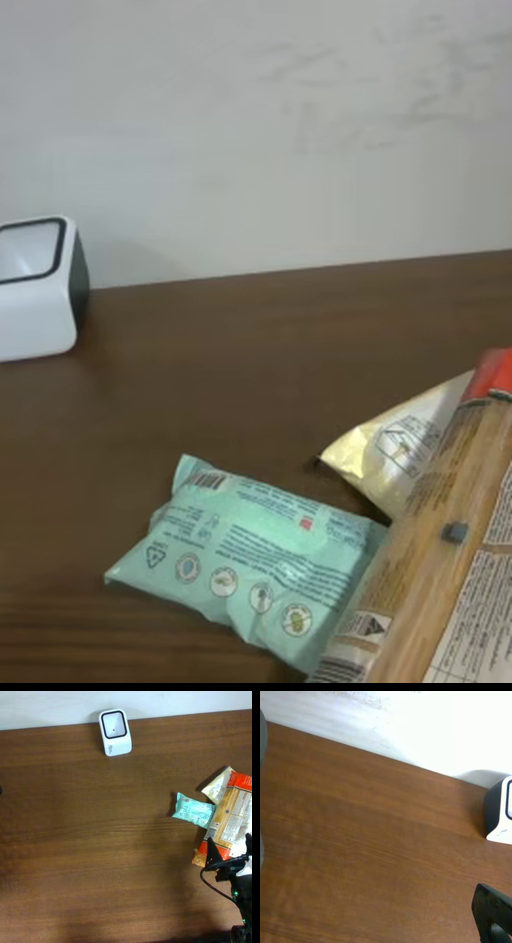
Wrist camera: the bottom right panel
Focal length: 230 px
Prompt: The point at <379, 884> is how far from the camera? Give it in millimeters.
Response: Somewhere near 421 mm.

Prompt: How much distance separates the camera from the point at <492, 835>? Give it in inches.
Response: The camera is 20.2 in from the point at <492, 835>.

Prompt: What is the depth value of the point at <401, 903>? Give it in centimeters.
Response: Close to 41.7 cm.

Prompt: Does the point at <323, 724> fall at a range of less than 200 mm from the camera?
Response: no

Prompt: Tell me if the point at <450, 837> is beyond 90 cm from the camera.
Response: no

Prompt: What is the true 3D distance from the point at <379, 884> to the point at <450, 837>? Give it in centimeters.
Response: Looks like 19.1 cm.

